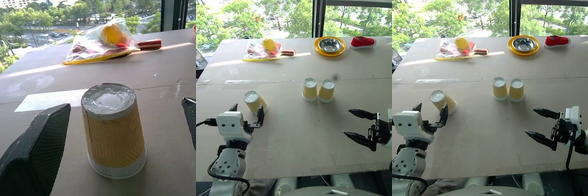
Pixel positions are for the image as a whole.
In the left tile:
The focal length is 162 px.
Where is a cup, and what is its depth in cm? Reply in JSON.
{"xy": [113, 130], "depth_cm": 14.9}
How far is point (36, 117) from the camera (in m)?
0.07
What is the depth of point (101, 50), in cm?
49.4
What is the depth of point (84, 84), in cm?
37.8
